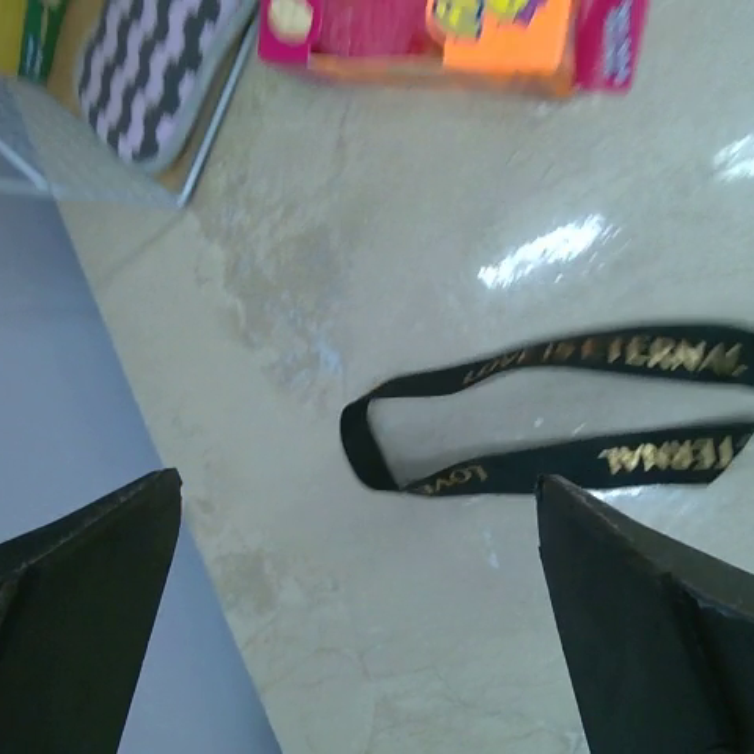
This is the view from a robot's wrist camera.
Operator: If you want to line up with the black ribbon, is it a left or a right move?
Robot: Right.
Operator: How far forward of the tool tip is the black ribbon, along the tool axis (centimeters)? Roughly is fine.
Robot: 8 cm.
